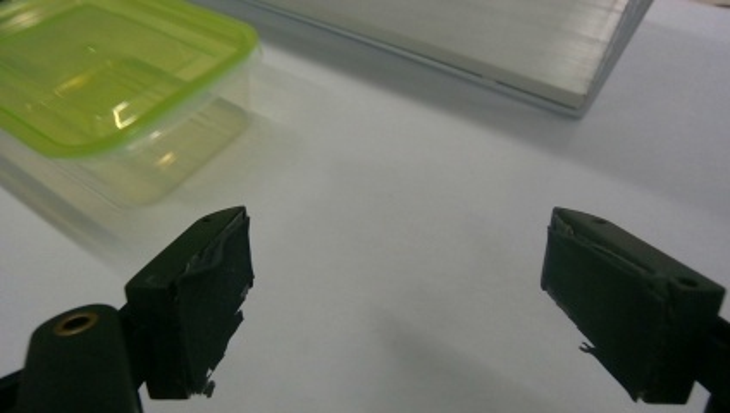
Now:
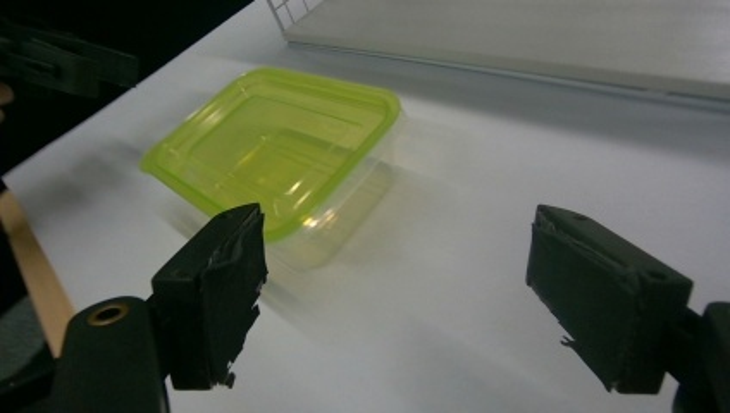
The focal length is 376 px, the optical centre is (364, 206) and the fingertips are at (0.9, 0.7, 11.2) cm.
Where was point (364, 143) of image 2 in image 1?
[207, 68]
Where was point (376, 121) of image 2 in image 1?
[227, 52]
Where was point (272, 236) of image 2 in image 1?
[74, 152]
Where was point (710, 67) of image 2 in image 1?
[543, 69]
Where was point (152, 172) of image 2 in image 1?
out of view
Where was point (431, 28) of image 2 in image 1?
out of view
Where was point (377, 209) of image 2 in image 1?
[225, 150]
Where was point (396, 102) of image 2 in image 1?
[254, 37]
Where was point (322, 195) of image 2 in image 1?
[148, 118]
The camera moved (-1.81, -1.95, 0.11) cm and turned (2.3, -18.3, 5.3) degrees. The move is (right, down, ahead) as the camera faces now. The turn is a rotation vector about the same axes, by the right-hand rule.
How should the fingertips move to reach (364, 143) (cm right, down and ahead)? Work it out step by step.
Same point in image 1: (207, 68)
Lens distortion: small
With the camera's turn undone = (207, 68) rotated by (-2.3, 18.3, -5.3) degrees = (326, 103)
Shift in y = 103 - 143 = -40 px
Pixels from centre = 103 - 206 = -103 px
Depth = (focal length * move down - pixels from centre * move ahead) / shift = (376 * (-1.95) - (-103) * 0.11) / (-40) = (-733.2 - (-11.33)) / (-40) = -721.87 / (-40) = 18.0 cm
Right of the camera = (x - centre x) * depth / focal length = (364 - 364) * 18.0 / 376 = 0.0 cm
Down from the camera = (y - centre y) * depth / focal length = (143 - 206) * 18.0 / 376 = -3.0 cm
From the fingertips = (right, down, depth) - fingertips = (0.0, -3.0, 18.0) - (0.9, 0.7, 11.2) = (-0.9, -3.7, 6.8) cm
Between the fingers? no
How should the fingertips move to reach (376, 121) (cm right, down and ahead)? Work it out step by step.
Same point in image 1: (227, 52)
Lens distortion: small
With the camera's turn undone = (227, 52) rotated by (-2.3, 18.3, -5.3) degrees = (342, 86)
Shift in y = 86 - 121 = -35 px
Pixels from centre = 86 - 206 = -120 px
Depth = (focal length * move down - pixels from centre * move ahead) / shift = (376 * (-1.95) - (-120) * 0.11) / (-35) = (-733.2 - (-13.2)) / (-35) = -720 / (-35) = 20.6 cm
Right of the camera = (x - centre x) * depth / focal length = (376 - 364) * 20.6 / 376 = 0.7 cm
Down from the camera = (y - centre y) * depth / focal length = (121 - 206) * 20.6 / 376 = -4.7 cm
From the fingertips = (right, down, depth) - fingertips = (0.7, -4.7, 20.6) - (0.9, 0.7, 11.2) = (-0.2, -5.4, 9.4) cm
Between the fingers? no
